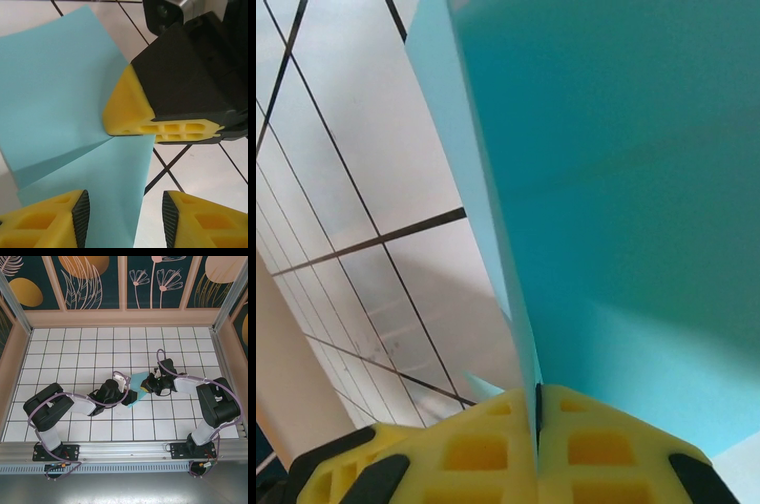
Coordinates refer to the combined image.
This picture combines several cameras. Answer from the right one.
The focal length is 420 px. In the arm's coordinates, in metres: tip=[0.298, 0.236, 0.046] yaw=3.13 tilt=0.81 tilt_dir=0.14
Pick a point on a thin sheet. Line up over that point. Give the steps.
Thin sheet: at (642, 209)
Going straight down, the gripper lands at: (623, 337)
Offset right in the image ≈ 0.001 m
Offset up in the image ≈ 0.038 m
Image right, in the arm's axes = (cos(yaw), sin(yaw)) = (cos(3.13), sin(3.13)) = (-1.000, 0.012)
Image up, in the arm's axes = (-sin(yaw), cos(yaw)) = (-0.012, -1.000)
Move = offset right · image right + offset up · image up = 0.001 · (-1.000, 0.012) + 0.038 · (-0.012, -1.000) = (-0.001, -0.038) m
Target = tip + move = (0.298, 0.236) + (-0.001, -0.038) = (0.297, 0.198) m
Length of the move = √((-0.001)² + (-0.038)²) = 0.038 m
Lined up already (within 0.02 m)? 0.038 ≥ 0.02, so no
